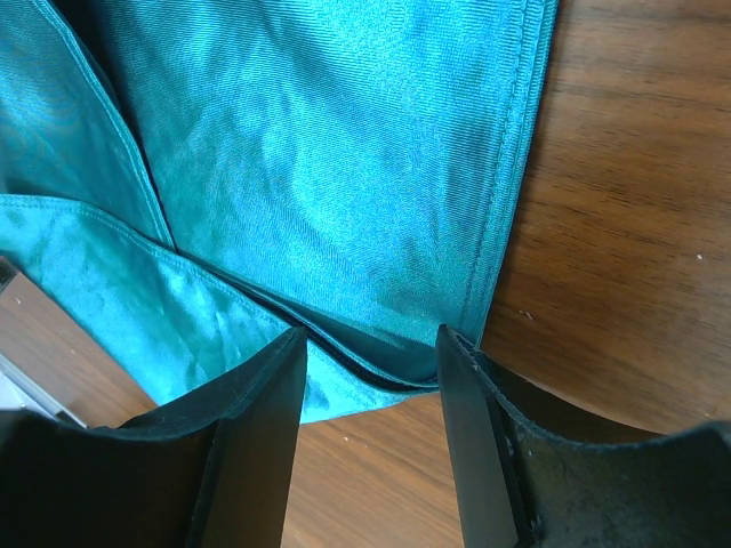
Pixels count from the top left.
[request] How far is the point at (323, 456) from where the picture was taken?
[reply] It's roughly 253 mm from the lens.
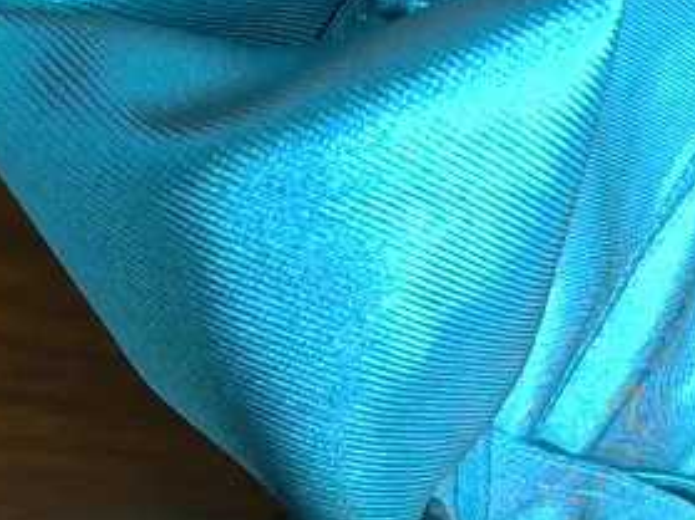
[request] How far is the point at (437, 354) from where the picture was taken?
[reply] It's roughly 100 mm from the lens.
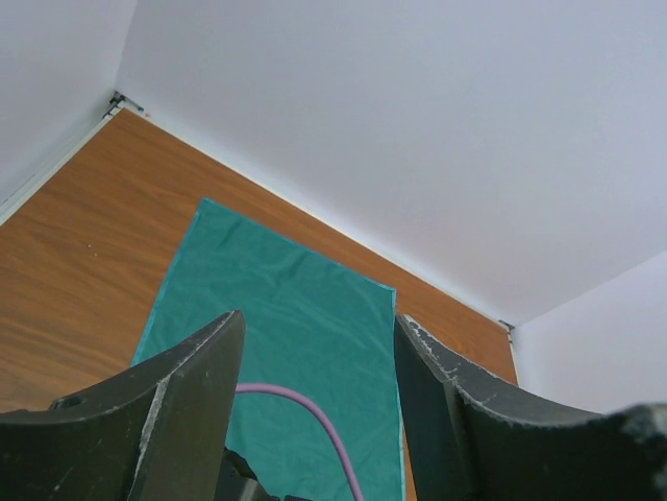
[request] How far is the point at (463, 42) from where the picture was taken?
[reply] It's roughly 672 mm from the lens.
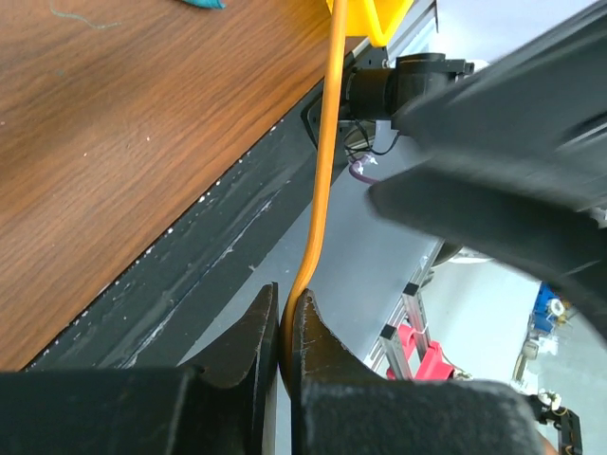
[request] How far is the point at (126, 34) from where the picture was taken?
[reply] It's roughly 263 mm from the lens.
